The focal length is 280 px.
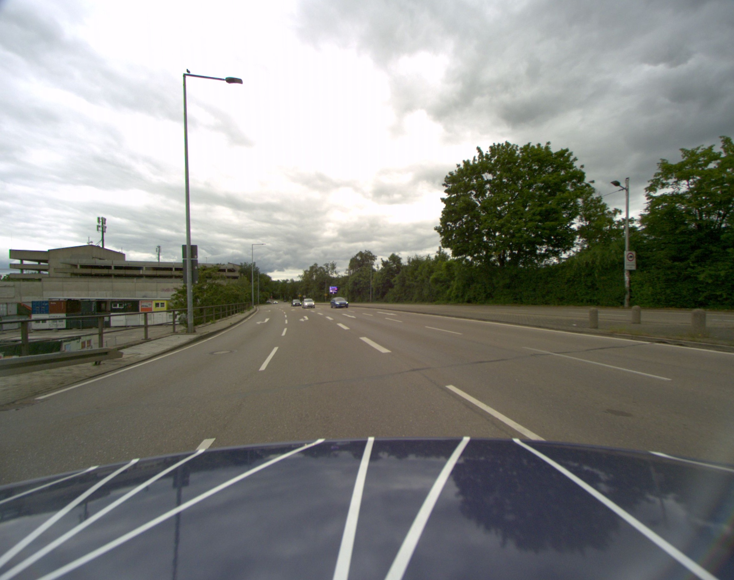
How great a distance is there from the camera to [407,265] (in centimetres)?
4785

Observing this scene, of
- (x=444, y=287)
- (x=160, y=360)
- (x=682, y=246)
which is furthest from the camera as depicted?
(x=444, y=287)

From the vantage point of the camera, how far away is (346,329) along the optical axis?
14.1 meters

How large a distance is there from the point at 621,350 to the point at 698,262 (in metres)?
15.7

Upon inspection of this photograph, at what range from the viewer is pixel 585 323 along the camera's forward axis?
1205cm

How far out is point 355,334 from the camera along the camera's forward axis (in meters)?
12.0

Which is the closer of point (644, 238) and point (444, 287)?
point (644, 238)

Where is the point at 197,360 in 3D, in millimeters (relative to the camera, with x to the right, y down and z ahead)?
(-4812, 2020, 8069)

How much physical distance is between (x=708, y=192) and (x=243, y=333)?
25.0m

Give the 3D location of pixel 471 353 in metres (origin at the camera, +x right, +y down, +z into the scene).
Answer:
(2.79, 1.70, 7.47)

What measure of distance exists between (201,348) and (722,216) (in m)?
28.0

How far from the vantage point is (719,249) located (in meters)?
14.9

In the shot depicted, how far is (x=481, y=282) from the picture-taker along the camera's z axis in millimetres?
31396

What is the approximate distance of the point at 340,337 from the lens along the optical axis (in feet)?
37.8

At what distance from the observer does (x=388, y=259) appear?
56734 millimetres

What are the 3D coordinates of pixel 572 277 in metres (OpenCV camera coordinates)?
(15.79, -0.95, 21.45)

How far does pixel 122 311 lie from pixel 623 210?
8321 centimetres

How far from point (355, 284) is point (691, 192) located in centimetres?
5826

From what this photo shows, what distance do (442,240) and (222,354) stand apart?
1016 inches

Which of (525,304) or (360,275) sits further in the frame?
(360,275)

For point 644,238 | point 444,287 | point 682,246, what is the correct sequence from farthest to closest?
point 444,287, point 644,238, point 682,246

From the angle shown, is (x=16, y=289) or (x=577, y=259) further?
(x=16, y=289)

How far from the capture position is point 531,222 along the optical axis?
22206mm
